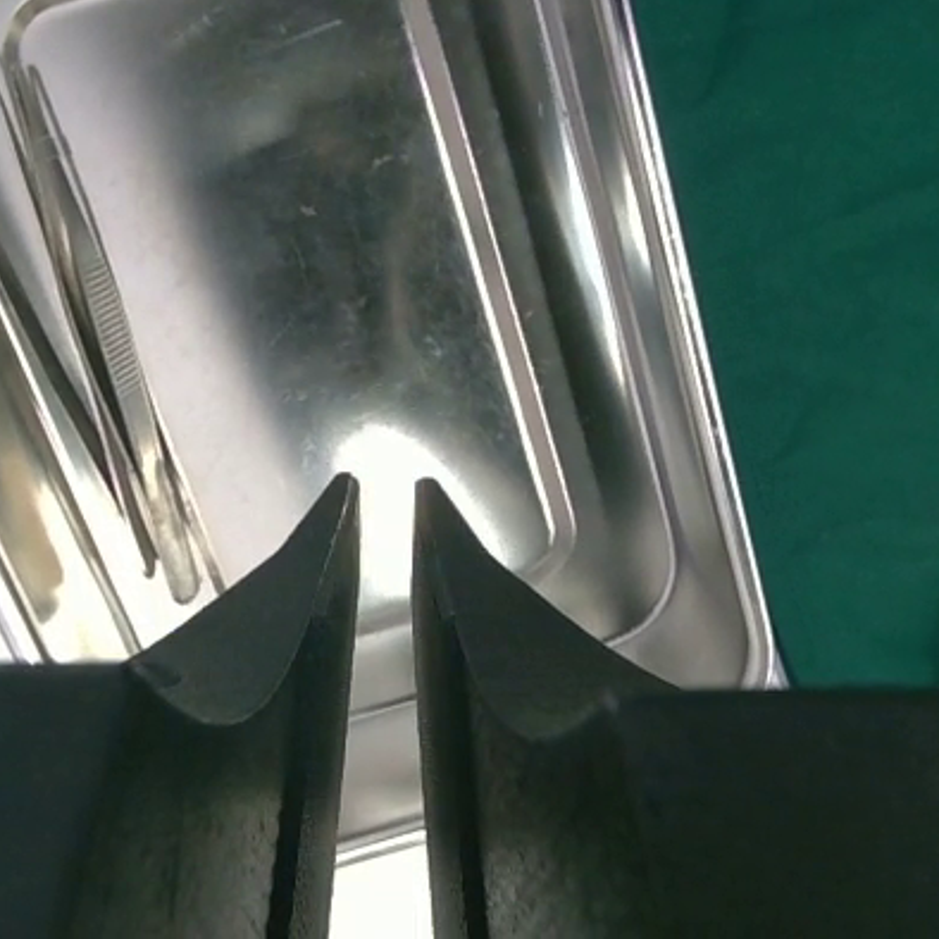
the shiny steel tray at (208,129) offset from the jaw tips along pointing direction:
98 mm
the shiny steel tray at (208,129) left or right of hand:
left
